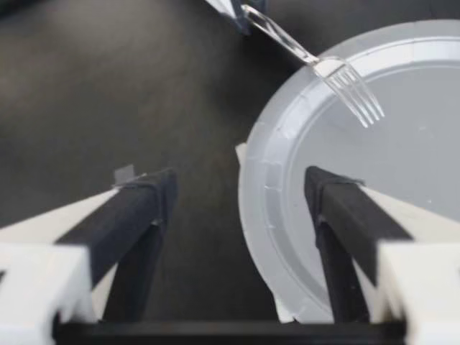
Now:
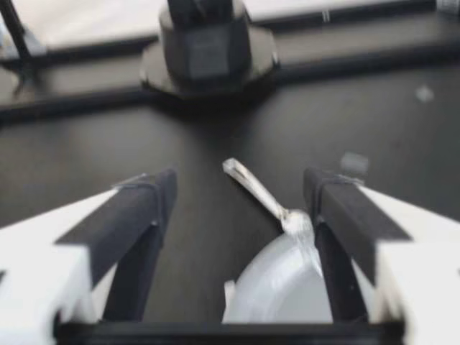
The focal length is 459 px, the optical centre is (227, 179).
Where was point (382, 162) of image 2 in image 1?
out of view
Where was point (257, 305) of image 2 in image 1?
[272, 164]
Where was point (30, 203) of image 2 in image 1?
[18, 112]
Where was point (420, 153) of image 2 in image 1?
out of view
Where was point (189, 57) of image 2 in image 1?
out of view
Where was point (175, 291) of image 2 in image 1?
[184, 169]
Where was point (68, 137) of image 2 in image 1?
[37, 30]
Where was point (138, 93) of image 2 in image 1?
out of view
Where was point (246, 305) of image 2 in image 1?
[261, 166]
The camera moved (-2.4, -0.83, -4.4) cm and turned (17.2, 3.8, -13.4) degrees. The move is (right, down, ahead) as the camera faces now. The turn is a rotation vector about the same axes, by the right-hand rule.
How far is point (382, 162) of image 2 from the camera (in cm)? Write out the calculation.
Match in image 1: out of view, so can't triangulate
Depth ≈ 50.3 cm
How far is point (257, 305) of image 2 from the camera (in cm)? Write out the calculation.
Match in image 1: (272, 164)
Lens distortion: small
Corrected for the turn = (272, 164) rotated by (-17.2, -3.8, 13.4) degrees = (228, 311)
Disparity in x = 228 - 257 = -29 px
Pixels from centre = 228 - 227 = 1 px
Depth = (focal length * move right - pixels from centre * move ahead) / disparity = (459 * (-2.4) - 1 * (-4.4)) / (-29) = (-1101.6 - (-4.4)) / (-29) = -1097.2 / (-29) = 37.8 cm
